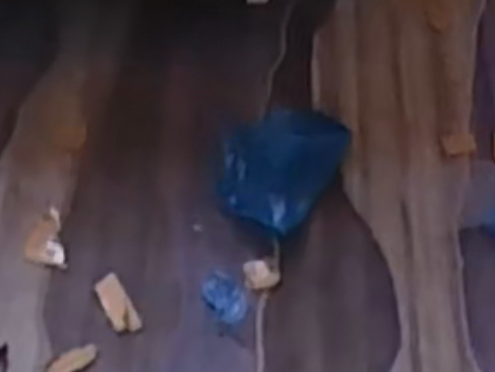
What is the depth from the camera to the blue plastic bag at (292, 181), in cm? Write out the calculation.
Opposite edges: (320, 112), (263, 228)
Actual size parallel to the image plane ≈ 19.3 cm
Size in the image = √((320 − 263)² + (228 − 112)²) = 129 px
Focal length ≈ 1070 px
Distance from the camera = focal length × actual size / size in the image = 1070 × 19.3 / 129 = 160.1 cm
